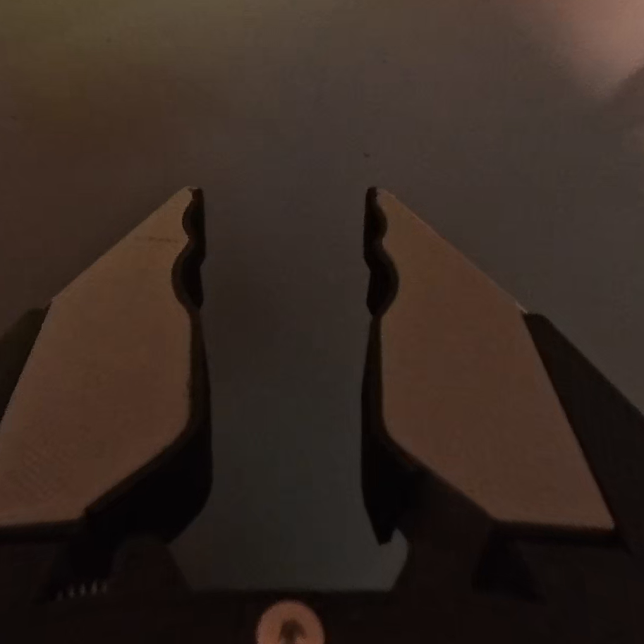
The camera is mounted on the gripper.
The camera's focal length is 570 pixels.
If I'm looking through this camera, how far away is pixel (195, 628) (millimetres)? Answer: 54 mm
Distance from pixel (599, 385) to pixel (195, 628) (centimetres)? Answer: 6.2 cm
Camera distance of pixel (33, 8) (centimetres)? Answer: 19.6 cm
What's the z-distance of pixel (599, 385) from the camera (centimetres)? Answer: 8.5 cm
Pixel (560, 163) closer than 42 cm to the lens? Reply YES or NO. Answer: YES
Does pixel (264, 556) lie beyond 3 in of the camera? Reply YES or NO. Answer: YES
